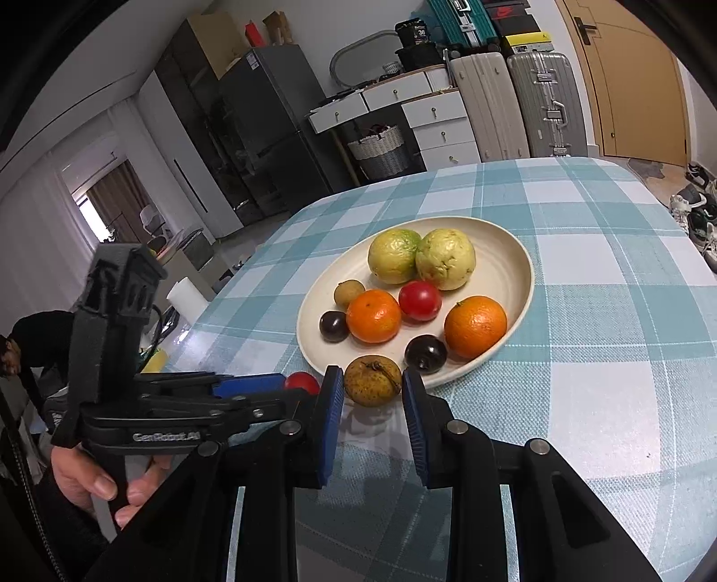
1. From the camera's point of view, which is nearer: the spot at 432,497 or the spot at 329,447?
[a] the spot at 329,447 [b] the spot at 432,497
a
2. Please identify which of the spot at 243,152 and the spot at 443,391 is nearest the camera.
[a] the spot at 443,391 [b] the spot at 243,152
a
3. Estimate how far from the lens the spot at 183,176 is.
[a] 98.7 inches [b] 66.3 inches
a
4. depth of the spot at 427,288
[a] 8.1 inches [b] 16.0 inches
a
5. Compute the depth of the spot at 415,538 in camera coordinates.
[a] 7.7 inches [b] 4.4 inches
b
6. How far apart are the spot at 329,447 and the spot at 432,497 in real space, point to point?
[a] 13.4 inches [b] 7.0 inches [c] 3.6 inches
c
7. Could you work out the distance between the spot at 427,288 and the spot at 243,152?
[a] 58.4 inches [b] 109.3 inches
b
